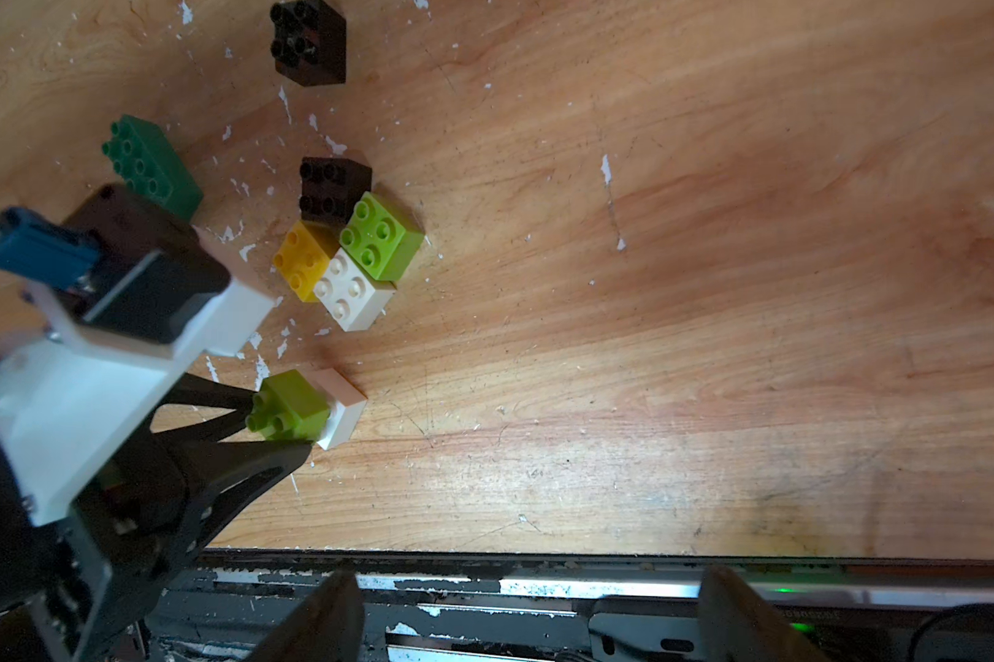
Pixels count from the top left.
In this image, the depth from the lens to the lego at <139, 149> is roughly 0.264 meters.
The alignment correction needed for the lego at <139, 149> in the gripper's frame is 0.253 meters to the left and 0.081 meters up.
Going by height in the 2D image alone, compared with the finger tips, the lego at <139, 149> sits higher.
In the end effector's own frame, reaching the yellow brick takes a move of 0.128 meters to the left, 0.033 meters up and 0.170 meters forward.
